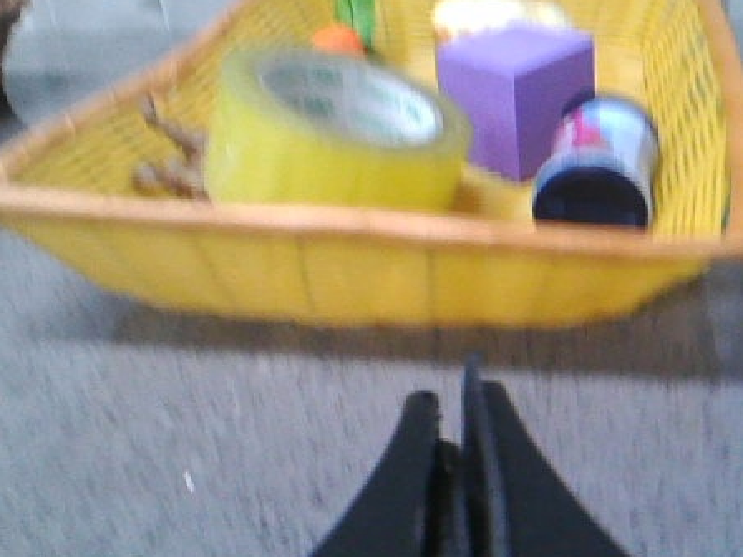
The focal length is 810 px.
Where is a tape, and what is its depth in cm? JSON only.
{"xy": [312, 126], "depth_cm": 31.3}
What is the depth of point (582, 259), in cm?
26.2
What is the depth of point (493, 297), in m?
0.292
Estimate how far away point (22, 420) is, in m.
0.285
